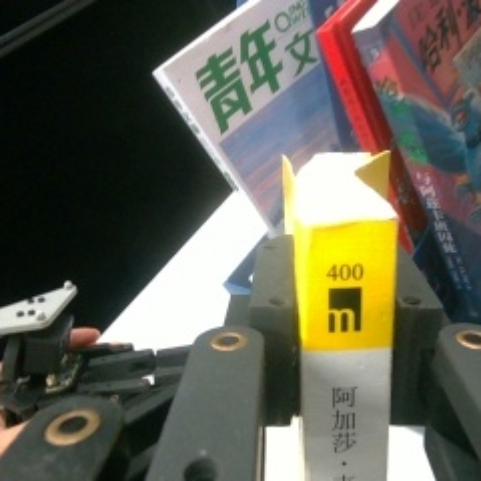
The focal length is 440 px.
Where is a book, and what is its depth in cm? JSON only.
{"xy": [349, 435], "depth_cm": 8.2}
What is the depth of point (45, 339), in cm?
30.4
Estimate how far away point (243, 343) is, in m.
0.071
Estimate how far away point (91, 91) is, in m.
1.320
